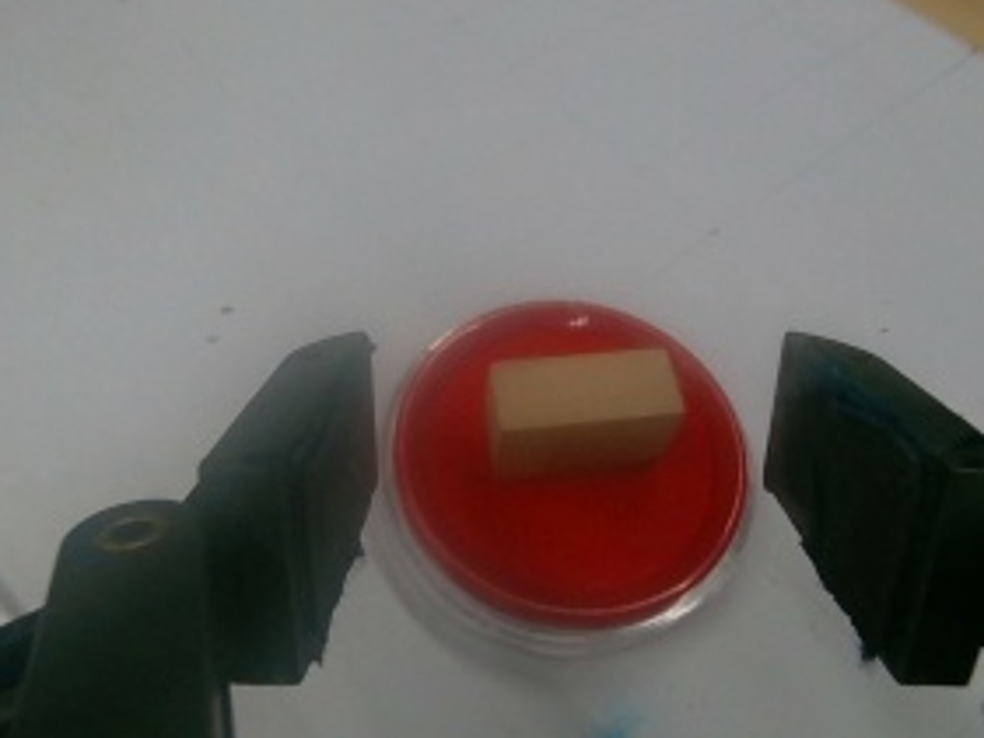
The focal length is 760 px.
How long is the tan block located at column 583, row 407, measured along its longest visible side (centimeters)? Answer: 3.7 centimetres
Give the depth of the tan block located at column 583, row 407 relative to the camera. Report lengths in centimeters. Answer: 14.0 centimetres
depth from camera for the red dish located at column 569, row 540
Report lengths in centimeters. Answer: 15.1 centimetres
